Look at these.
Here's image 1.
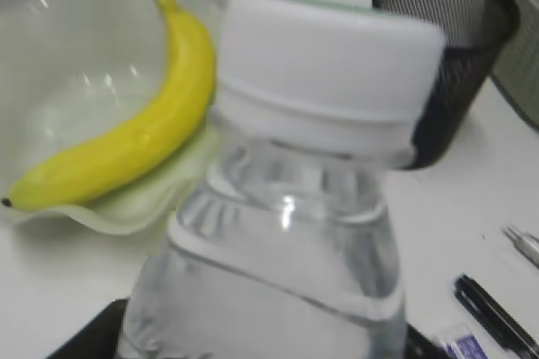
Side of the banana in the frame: left.
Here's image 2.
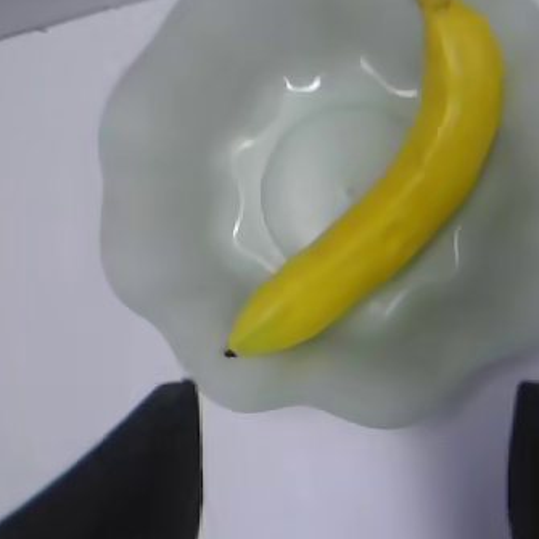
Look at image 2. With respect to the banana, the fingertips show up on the left side of the frame.
